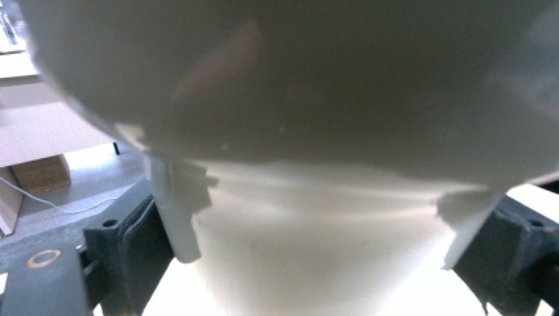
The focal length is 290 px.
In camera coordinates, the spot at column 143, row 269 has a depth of 7 centimetres.
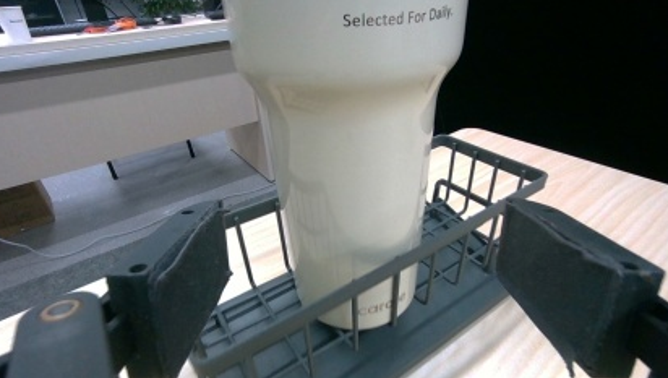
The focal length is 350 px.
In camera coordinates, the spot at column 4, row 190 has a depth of 146 centimetres.
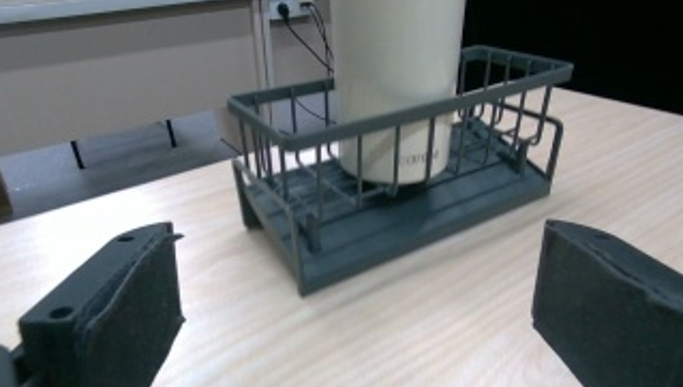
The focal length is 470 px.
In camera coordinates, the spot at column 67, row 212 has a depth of 40 centimetres.
